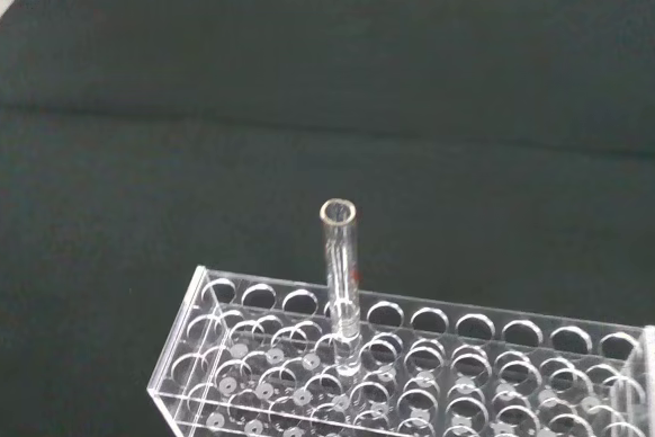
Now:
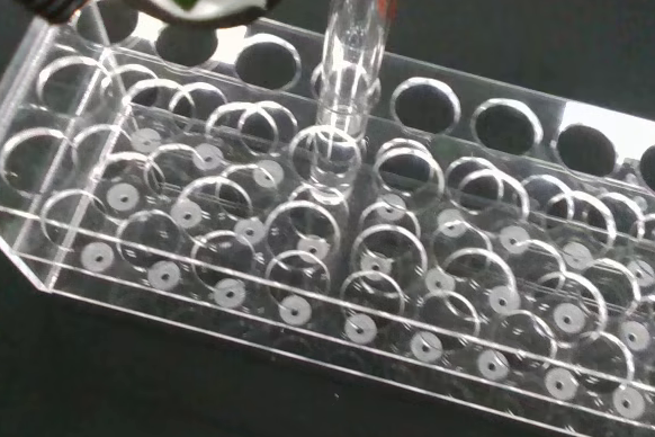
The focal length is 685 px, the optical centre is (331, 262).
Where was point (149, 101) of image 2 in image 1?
[240, 330]
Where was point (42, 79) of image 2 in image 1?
[188, 328]
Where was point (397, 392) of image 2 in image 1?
out of view
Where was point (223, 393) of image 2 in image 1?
out of view
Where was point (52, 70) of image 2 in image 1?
[192, 323]
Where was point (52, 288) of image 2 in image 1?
out of view
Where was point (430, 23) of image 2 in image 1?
[402, 257]
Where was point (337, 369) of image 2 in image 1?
out of view
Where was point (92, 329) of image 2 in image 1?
out of view
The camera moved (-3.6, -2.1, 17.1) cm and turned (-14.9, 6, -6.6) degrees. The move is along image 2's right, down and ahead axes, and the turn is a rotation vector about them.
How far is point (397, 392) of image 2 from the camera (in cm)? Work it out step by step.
Match in image 1: out of view, so can't triangulate
Depth by eye ≈ 23.9 cm
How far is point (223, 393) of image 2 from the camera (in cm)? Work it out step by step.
Match in image 1: out of view, so can't triangulate
Depth by eye ≈ 23.3 cm
